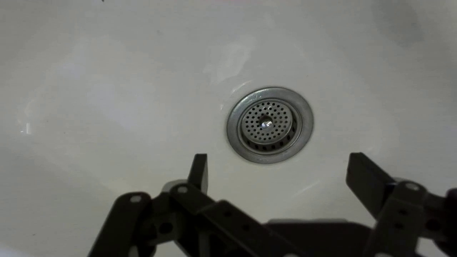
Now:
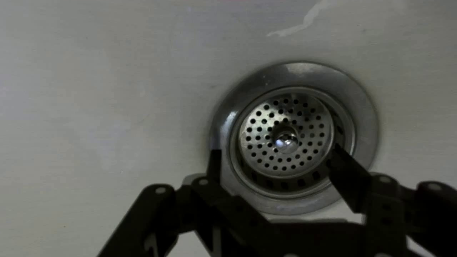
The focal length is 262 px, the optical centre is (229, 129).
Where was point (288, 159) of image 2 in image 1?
[267, 134]
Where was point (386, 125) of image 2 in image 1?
[317, 119]
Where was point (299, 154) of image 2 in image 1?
[273, 131]
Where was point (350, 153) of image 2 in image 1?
[299, 132]
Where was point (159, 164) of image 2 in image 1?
[199, 134]
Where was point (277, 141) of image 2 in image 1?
[262, 124]
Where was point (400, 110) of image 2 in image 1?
[324, 112]
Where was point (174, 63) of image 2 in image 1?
[213, 83]
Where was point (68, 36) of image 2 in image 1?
[162, 68]
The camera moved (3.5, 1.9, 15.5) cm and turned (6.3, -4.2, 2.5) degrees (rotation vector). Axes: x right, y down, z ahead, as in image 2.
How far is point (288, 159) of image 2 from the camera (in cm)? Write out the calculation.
In image 1: (267, 134)
Lens distortion: small
Corrected for the turn = (267, 134) rotated by (-6.3, 4.2, -2.5) degrees = (288, 161)
Shift in y = 161 − 159 = 2 px, too small to triangulate
Depth by eye ≈ 18.6 cm
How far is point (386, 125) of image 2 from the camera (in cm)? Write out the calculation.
In image 1: (317, 119)
Lens distortion: small
Corrected for the turn = (317, 119) rotated by (-6.3, 4.2, -2.5) degrees = (339, 144)
Shift in x = 339 − 386 = -47 px
Pixels from centre = 339 − 229 = 110 px
Depth = (focal length × move right − pixels from centre × move ahead) ÷ shift = (262 × 3.5 − 110 × 15.5) ÷ (-47) = (917 − 1705) ÷ (-47) = -788 ÷ (-47) = 16.8 cm
